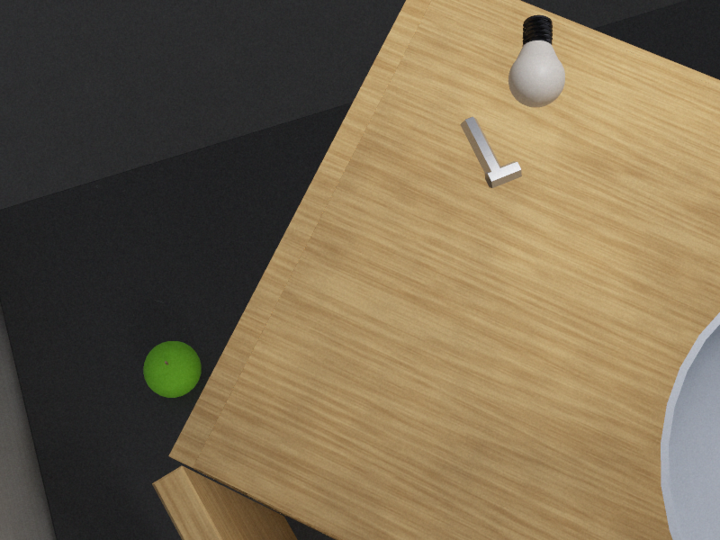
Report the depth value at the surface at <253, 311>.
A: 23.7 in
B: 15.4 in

B

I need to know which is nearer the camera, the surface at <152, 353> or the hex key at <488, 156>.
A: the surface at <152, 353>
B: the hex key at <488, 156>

B

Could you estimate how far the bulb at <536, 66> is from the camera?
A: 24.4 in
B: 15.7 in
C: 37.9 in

B

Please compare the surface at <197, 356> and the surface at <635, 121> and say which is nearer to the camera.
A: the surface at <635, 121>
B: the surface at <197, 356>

A

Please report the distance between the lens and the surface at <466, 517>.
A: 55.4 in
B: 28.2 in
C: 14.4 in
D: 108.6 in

C

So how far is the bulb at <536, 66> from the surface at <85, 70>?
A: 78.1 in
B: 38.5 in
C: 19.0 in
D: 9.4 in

A

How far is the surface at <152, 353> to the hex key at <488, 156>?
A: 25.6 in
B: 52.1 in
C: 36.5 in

A

